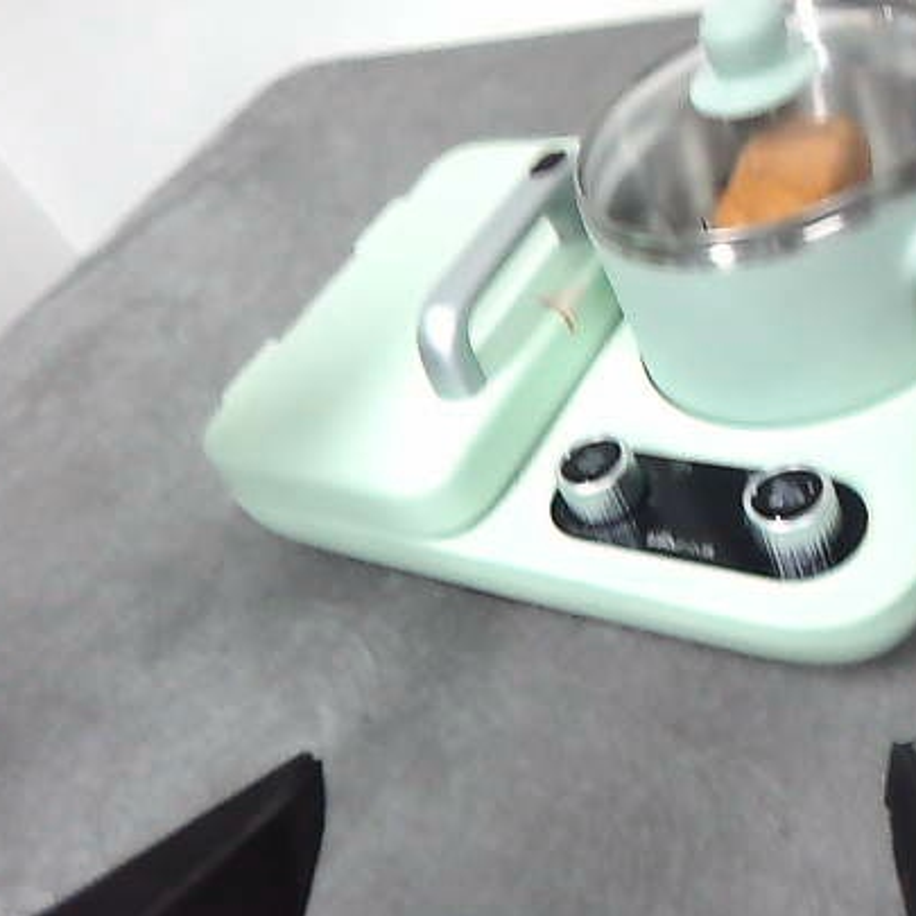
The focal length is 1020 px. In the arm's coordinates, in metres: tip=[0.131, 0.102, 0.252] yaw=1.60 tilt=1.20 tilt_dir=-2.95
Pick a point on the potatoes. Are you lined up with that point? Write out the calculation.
Potatoes: pixel (797, 170)
Going straight down, the gripper lands: below the image
Gap right in the image ≈ 0.044 m
Gap up in the image ≈ 0.296 m
Image right, in the arm's axes = (cos(yaw), sin(yaw)) = (cos(1.60), sin(1.60)) = (-0.029, 1.000)
Image up, in the arm's axes = (-sin(yaw), cos(yaw)) = (-1.000, -0.029)
Move = gap right × image right + gap up × image up = 0.044 × (-0.029, 1.000) + 0.296 × (-1.000, -0.029) = (-0.297, 0.035) m
Target = tip + move = (0.131, 0.102) + (-0.297, 0.035) = (-0.166, 0.137) m
Length of the move = √((-0.297)² + 0.035²) = 0.299 m
Lined up (within 0.02 m)? 0.299 ≥ 0.02, so no
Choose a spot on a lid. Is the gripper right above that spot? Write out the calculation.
Lid: pixel (801, 114)
Going straight down, the gripper lands: below the image
Gap right in the image ≈ 0.051 m
Gap up in the image ≈ 0.324 m
Image right, in the arm's axes = (cos(yaw), sin(yaw)) = (cos(1.60), sin(1.60)) = (-0.029, 1.000)
Image up, in the arm's axes = (-sin(yaw), cos(yaw)) = (-1.000, -0.029)
Move = gap right × image right + gap up × image up = 0.051 × (-0.029, 1.000) + 0.324 × (-1.000, -0.029) = (-0.325, 0.042) m
Target = tip + move = (0.131, 0.102) + (-0.325, 0.042) = (-0.194, 0.144) m
Length of the move = √((-0.325)² + 0.042²) = 0.328 m
Lined up (within 0.02 m)? 0.328 ≥ 0.02, so no
